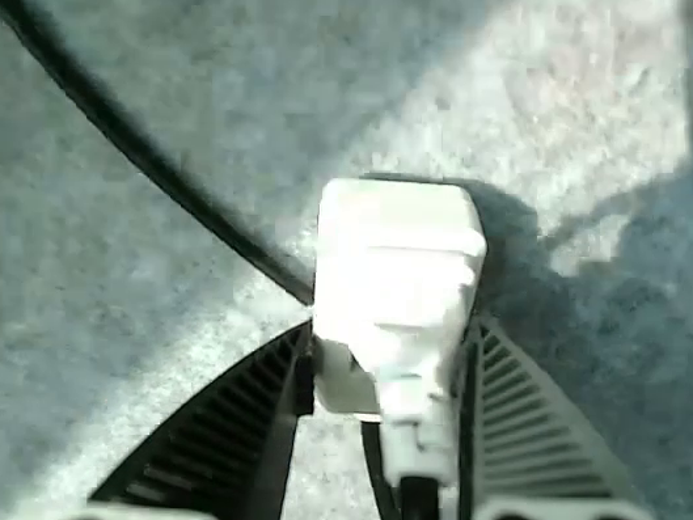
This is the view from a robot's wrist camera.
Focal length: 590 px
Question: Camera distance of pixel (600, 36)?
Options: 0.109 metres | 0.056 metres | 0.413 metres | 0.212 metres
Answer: 0.109 metres

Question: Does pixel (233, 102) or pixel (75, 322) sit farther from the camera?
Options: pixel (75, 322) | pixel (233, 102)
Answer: pixel (75, 322)

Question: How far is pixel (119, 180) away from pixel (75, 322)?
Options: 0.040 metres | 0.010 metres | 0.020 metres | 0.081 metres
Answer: 0.040 metres

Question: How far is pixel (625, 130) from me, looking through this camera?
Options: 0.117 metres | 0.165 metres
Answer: 0.117 metres

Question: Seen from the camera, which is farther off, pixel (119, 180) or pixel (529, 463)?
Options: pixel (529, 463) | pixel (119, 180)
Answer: pixel (119, 180)

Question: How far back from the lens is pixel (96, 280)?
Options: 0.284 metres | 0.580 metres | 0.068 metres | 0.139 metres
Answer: 0.139 metres

